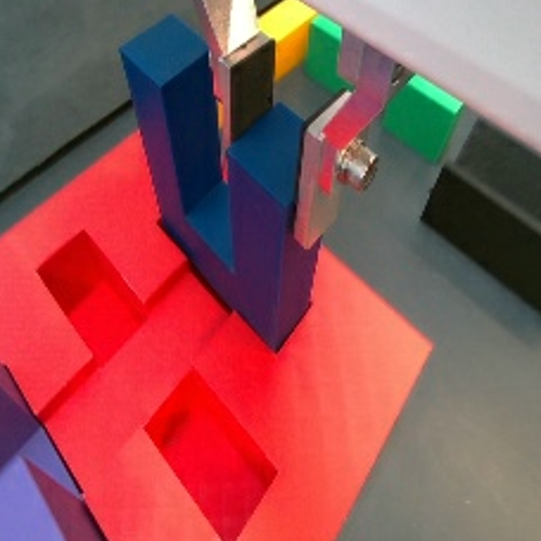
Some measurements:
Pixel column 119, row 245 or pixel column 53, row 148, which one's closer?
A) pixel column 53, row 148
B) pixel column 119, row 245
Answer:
B)
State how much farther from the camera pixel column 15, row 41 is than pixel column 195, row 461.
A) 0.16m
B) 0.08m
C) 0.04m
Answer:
B)
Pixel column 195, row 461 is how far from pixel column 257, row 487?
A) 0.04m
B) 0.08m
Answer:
A)
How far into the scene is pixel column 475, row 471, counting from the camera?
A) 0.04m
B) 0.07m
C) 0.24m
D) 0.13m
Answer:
C)
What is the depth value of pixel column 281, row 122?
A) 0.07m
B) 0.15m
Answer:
B)
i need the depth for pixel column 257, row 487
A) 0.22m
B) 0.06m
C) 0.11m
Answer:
A)
